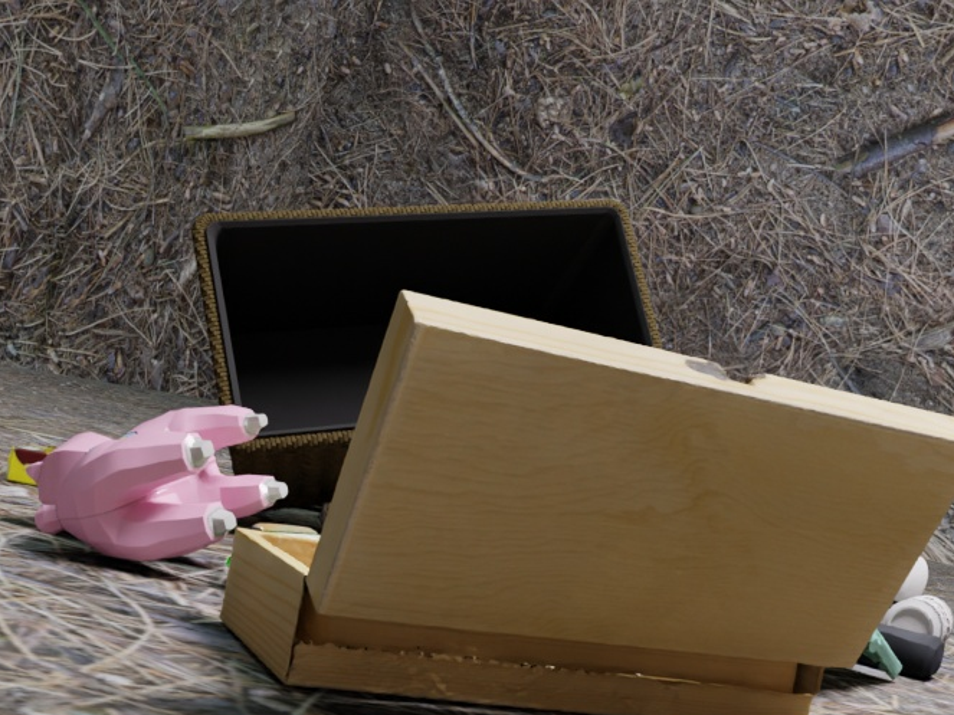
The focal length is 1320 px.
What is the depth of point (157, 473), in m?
0.693
